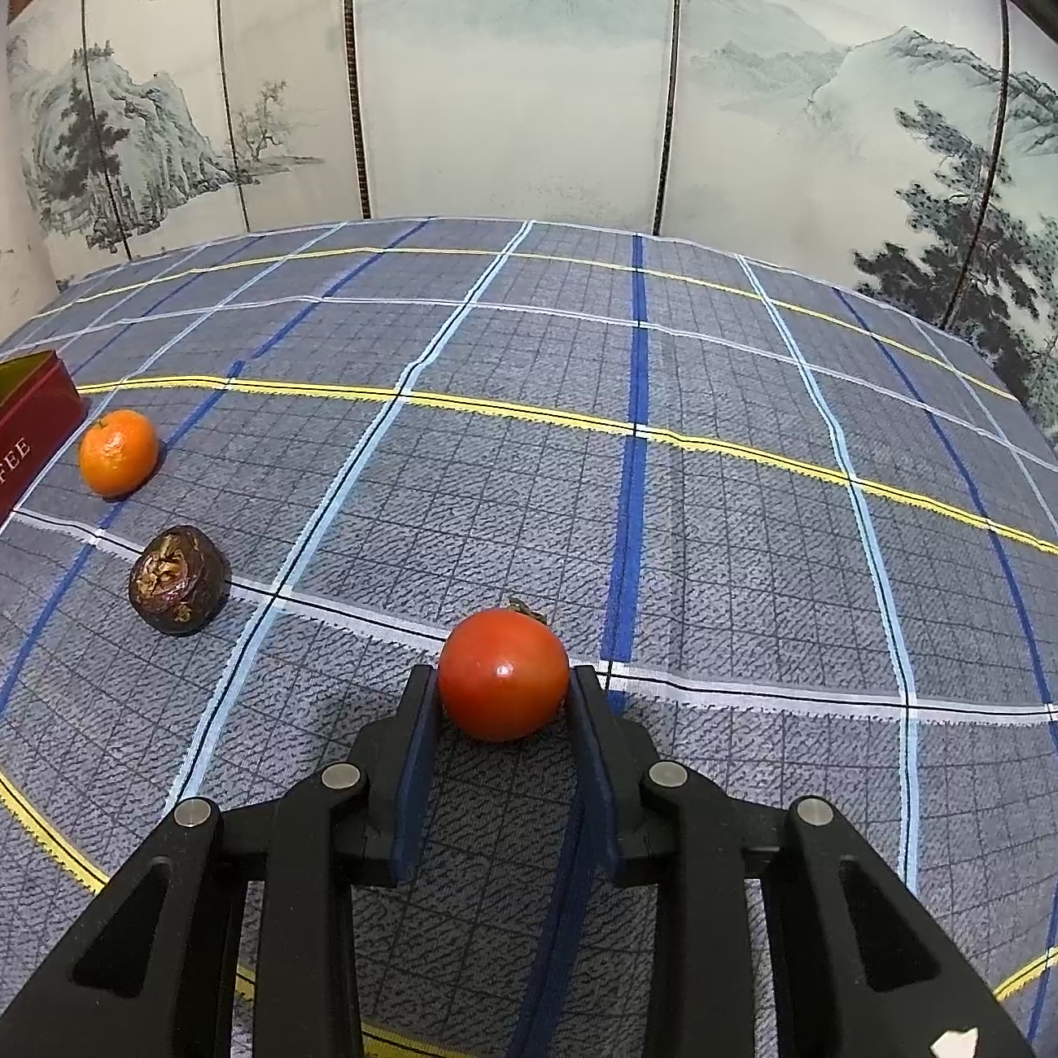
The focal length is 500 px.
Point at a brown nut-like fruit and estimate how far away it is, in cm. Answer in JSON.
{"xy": [180, 570], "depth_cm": 13.1}
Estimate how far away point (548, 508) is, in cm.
17.1
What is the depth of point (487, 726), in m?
0.105
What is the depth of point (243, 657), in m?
0.134
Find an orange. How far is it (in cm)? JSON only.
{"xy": [121, 446], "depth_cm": 16.4}
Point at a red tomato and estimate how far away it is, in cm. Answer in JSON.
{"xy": [501, 674], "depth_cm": 10.3}
